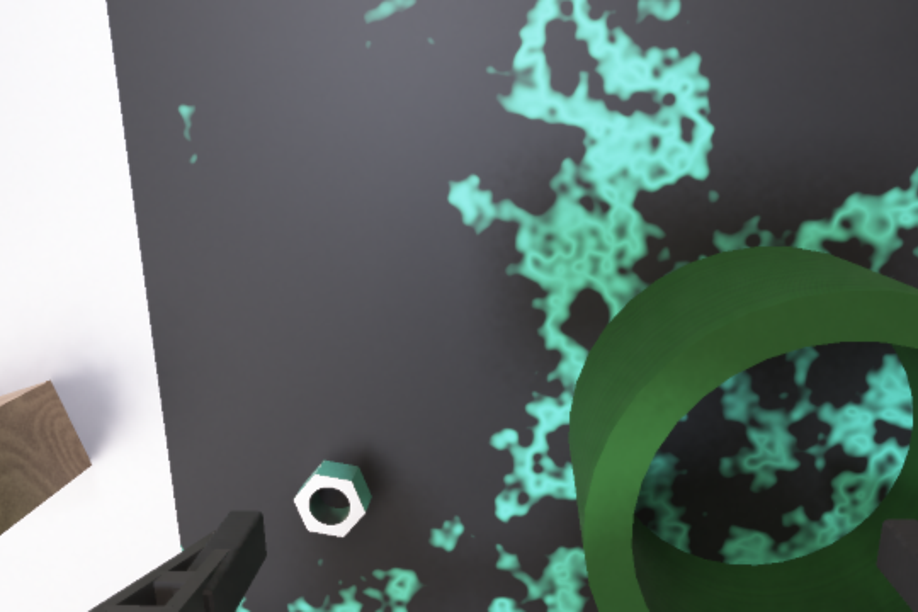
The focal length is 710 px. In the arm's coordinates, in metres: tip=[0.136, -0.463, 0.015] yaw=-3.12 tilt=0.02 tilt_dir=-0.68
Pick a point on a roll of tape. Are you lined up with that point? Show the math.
Roll of tape: at (755, 322)
Spot straight below the gripper: (555, 415)
Error right in the image ≈ 0.033 m
Error up in the image ≈ 0.037 m
Image right, in the arm's axes = (cos(yaw), sin(yaw)) = (cos(-3.12), sin(-3.12)) = (-1.000, -0.022)
Image up, in the arm's axes = (-sin(yaw), cos(yaw)) = (0.022, -1.000)
Move = error right · image right + error up · image up = 0.033 · (-1.000, -0.022) + 0.037 · (0.022, -1.000) = (-0.032, -0.038) m
Target = tip + move = (0.136, -0.463) + (-0.032, -0.038) = (0.104, -0.501) m
Length of the move = √((-0.032)² + (-0.038)²) = 0.050 m
Lined up (within 0.02 m)? 0.050 ≥ 0.02, so no
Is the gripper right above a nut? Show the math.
Nut: at (325, 512)
Spot straight below the gripper: (555, 415)
Error right in the image ≈ -0.060 m
Error up in the image ≈ -0.027 m
Image right, in the arm's axes = (cos(yaw), sin(yaw)) = (cos(-3.12), sin(-3.12)) = (-1.000, -0.022)
Image up, in the arm's axes = (-sin(yaw), cos(yaw)) = (0.022, -1.000)
Move = error right · image right + error up · image up = -0.060 · (-1.000, -0.022) + (-0.027) · (0.022, -1.000) = (0.059, 0.028) m
Target = tip + move = (0.136, -0.463) + (0.059, 0.028) = (0.195, -0.435) m
Length of the move = √(0.059² + 0.028²) = 0.065 m
Lined up (within 0.02 m)? 0.065 ≥ 0.02, so no
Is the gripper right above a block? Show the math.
Block: at (5, 463)
Spot straight below the gripper: (555, 415)
Error right in the image ≈ -0.129 m
Error up in the image ≈ -0.005 m
Image right, in the arm's axes = (cos(yaw), sin(yaw)) = (cos(-3.12), sin(-3.12)) = (-1.000, -0.022)
Image up, in the arm's axes = (-sin(yaw), cos(yaw)) = (0.022, -1.000)
Move = error right · image right + error up · image up = -0.129 · (-1.000, -0.022) + (-0.005) · (0.022, -1.000) = (0.129, 0.008) m
Target = tip + move = (0.136, -0.463) + (0.129, 0.008) = (0.265, -0.455) m
Length of the move = √(0.129² + 0.008²) = 0.129 m
Lined up (within 0.02 m)? 0.129 ≥ 0.02, so no
